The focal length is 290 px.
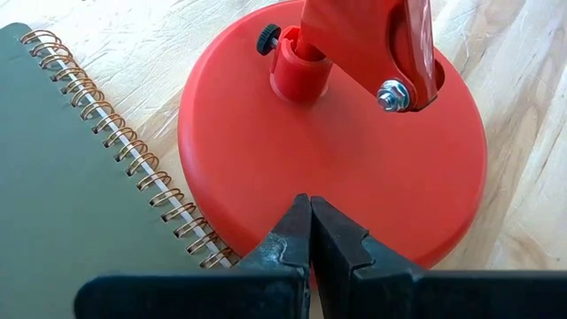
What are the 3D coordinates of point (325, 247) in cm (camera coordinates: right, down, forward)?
(1.1, 2.3, 7.8)

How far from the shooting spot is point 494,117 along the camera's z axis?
7.09 inches

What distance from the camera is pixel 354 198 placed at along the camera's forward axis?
12.6 centimetres

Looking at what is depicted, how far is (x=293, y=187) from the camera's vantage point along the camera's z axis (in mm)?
122

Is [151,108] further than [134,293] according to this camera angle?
Yes

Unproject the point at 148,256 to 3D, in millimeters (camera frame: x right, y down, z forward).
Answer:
(-60, 42, 125)

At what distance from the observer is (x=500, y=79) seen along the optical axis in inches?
7.49

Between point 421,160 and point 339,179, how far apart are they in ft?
0.144

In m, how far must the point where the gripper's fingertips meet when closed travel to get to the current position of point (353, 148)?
0.041

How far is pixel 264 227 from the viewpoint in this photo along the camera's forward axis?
4.54 inches

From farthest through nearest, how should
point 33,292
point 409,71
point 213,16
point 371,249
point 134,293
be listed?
point 213,16, point 33,292, point 409,71, point 371,249, point 134,293

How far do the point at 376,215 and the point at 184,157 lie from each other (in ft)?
0.283

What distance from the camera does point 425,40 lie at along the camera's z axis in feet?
0.283

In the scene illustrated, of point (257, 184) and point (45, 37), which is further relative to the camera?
point (45, 37)

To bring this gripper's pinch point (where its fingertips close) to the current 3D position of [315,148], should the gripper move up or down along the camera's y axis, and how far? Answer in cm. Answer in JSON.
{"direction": "up", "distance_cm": 2.5}

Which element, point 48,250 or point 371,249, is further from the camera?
point 48,250

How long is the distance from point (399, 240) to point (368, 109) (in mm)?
63

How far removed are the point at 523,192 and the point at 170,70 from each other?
0.686ft

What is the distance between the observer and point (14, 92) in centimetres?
13.9

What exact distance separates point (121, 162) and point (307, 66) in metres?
0.097

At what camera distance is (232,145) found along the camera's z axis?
12.3 centimetres

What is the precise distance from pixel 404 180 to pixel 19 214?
6.77 inches

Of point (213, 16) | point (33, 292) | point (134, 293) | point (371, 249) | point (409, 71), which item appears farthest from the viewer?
point (213, 16)

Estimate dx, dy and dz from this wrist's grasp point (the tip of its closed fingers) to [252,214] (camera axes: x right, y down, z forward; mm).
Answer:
(-23, 2, 6)

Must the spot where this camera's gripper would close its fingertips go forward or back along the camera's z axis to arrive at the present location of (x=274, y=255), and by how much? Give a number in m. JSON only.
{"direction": "back", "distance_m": 0.047}

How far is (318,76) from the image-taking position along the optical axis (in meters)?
0.122

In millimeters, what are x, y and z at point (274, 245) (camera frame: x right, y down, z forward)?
(-3, 20, 68)
